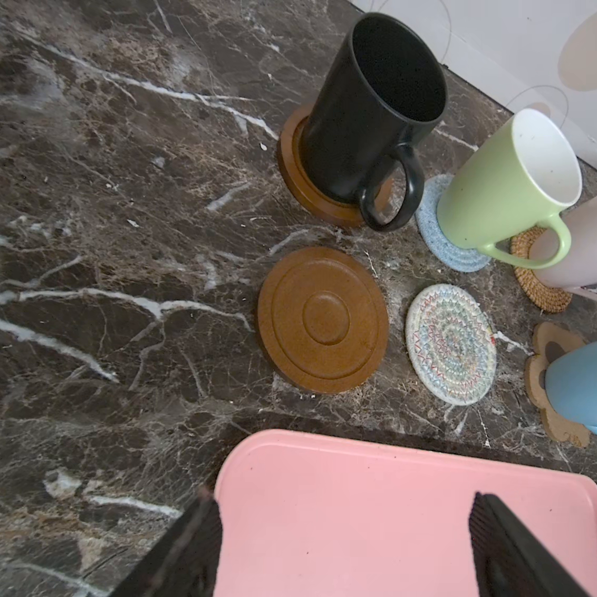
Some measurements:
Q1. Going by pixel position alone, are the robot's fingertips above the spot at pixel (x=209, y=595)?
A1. yes

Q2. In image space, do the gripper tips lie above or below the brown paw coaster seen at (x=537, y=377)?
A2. below

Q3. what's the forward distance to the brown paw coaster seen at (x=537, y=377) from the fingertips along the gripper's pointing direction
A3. 24.0 centimetres

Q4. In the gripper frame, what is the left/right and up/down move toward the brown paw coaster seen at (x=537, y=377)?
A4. 20.1 centimetres to the right; 13.3 centimetres down

